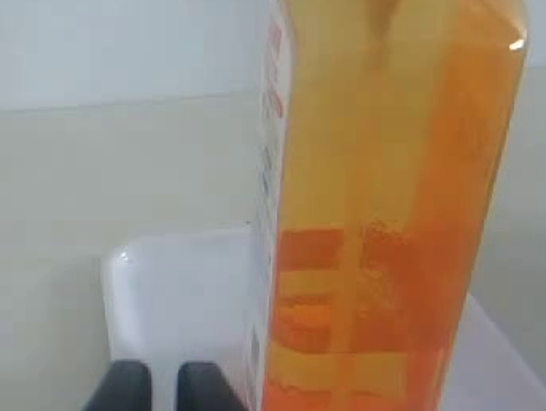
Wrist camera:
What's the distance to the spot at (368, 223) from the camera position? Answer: About 272 mm.
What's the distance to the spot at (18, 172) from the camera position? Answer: About 563 mm.
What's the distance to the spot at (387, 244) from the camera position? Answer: About 277 mm.
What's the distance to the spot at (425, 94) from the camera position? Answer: About 252 mm.
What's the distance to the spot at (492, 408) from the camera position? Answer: About 372 mm.
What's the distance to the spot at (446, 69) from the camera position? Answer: About 249 mm.
